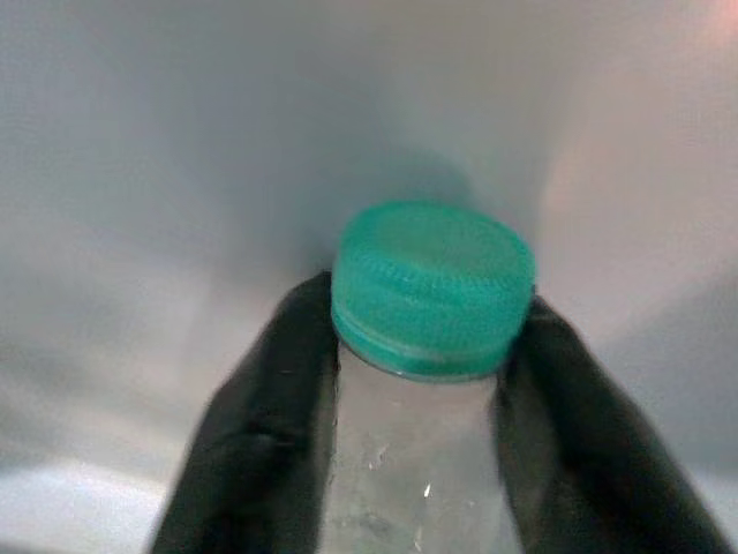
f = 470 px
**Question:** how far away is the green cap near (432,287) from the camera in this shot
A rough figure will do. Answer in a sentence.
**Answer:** It's about 0.07 m away.

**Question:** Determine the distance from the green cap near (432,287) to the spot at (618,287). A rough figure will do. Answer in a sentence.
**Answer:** It's about 0.04 m.

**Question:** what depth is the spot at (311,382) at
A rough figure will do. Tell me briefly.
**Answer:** Estimated at 0.07 m.

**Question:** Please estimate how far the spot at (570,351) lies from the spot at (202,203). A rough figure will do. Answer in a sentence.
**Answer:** My estimate is 0.07 m.

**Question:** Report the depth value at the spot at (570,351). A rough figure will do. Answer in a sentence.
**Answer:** The spot at (570,351) sits about 0.07 m away.

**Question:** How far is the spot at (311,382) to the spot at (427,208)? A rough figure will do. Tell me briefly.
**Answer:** Roughly 0.04 m in a straight line.

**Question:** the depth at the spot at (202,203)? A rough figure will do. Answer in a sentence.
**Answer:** The depth is 0.08 m.

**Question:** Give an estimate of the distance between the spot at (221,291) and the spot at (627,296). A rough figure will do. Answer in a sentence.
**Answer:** It's about 0.08 m.

